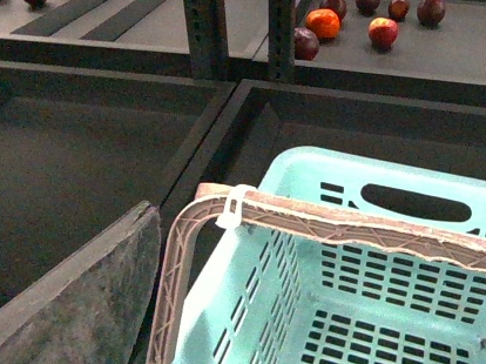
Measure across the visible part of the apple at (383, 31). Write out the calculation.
Real span ≈ 8.2 cm
Edges: (383, 18), (383, 49)
Apparent span = 49 - 18 = 31 px
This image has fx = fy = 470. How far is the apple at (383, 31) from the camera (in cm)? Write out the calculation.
Distance = focal length · real span / apparent span = 470 · 8.2 / 31 = 124.3 cm
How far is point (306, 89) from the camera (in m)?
0.858
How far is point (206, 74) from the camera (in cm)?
89.5
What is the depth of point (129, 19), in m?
1.326
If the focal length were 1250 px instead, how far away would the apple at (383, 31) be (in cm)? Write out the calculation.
Distance = focal length · real span / apparent span = 1250 · 8.2 / 31 = 330.6 cm
